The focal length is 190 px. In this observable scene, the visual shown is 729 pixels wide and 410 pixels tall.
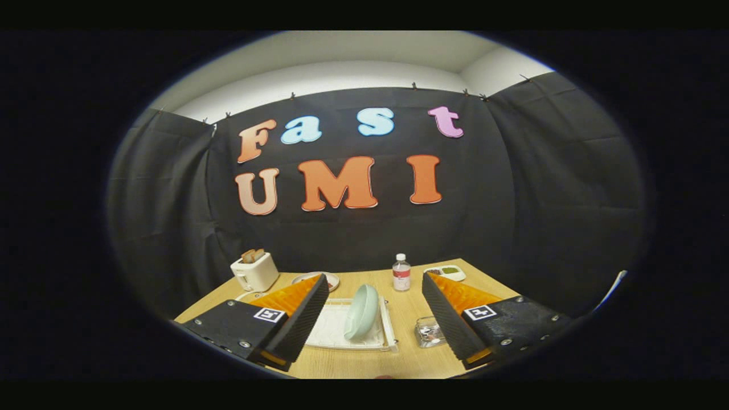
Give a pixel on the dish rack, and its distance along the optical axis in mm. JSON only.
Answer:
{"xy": [333, 332], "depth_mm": 395}

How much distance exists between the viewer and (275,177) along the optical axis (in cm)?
80.7

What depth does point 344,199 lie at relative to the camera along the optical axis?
81.6 cm

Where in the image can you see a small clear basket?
(428,332)

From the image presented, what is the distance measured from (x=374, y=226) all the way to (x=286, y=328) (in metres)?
0.773

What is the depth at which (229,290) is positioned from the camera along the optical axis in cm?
56.5

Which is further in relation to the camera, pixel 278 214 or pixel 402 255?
pixel 278 214

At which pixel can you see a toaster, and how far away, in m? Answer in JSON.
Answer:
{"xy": [254, 273], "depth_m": 0.558}

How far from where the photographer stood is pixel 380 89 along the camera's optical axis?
0.735 metres

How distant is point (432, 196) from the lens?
0.813m

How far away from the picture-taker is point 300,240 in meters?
0.849

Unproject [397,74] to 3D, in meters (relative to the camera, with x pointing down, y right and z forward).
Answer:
(-0.909, 0.164, 0.778)

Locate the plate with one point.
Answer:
(361, 312)

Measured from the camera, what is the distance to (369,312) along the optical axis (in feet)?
1.089

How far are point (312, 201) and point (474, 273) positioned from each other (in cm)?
79.2

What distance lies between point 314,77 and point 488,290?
146.8 cm

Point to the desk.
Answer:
(408, 364)

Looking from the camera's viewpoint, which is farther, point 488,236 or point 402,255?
point 488,236

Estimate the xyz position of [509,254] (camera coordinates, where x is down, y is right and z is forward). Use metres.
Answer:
(0.281, 0.814, 0.828)

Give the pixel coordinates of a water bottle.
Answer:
[401,273]

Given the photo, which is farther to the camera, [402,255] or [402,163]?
[402,163]

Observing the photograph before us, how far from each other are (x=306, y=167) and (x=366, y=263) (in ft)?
1.931

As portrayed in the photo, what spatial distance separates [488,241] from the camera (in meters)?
0.826
